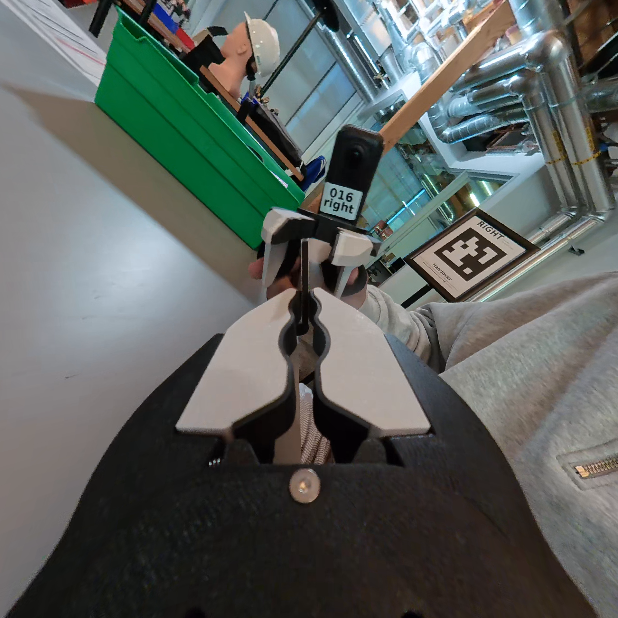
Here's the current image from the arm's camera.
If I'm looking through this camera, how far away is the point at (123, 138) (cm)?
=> The distance between the lens and the point at (123, 138) is 32.2 cm.
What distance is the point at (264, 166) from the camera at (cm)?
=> The point at (264, 166) sits 34.0 cm from the camera.
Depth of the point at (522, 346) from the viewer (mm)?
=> Along the camera's viewing axis, the point at (522, 346) is 272 mm out.
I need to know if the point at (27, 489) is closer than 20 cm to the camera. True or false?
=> true
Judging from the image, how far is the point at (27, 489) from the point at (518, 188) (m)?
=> From the point at (27, 489) to the point at (518, 188) it is 3.726 m.
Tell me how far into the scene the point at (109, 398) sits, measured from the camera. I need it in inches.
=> Along the camera's viewing axis, the point at (109, 398) is 5.0 in out.
